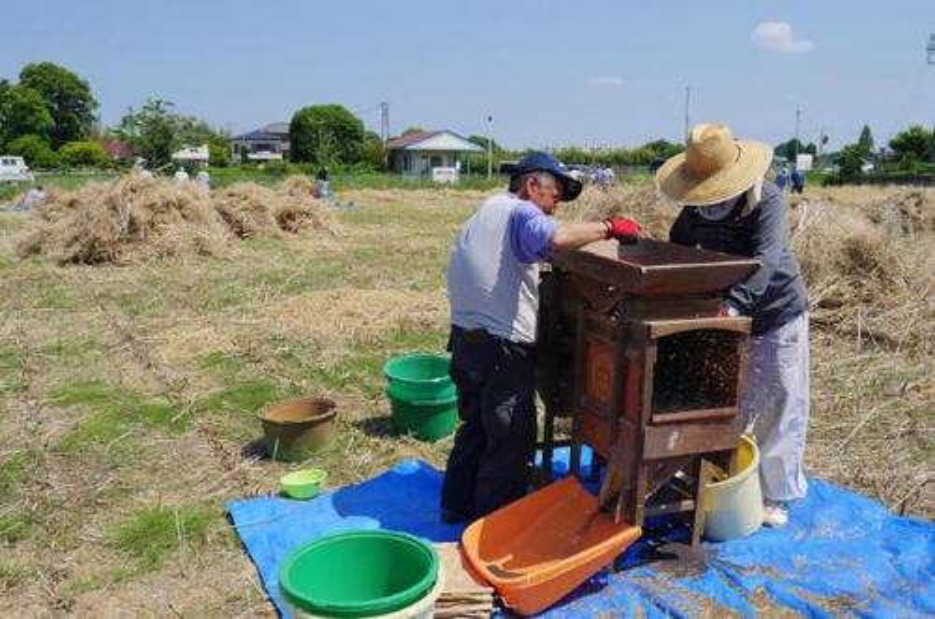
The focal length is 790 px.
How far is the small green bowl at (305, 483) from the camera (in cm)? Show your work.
Edges: (279, 482), (326, 477)
True size ≈ 24.7 cm
Size in pixels = √((326 − 279)² + (482 − 477)²) = 47 px
Depth = focal length × true size ÷ size in pixels = 790 × 24.7 ÷ 47 = 415.2 cm
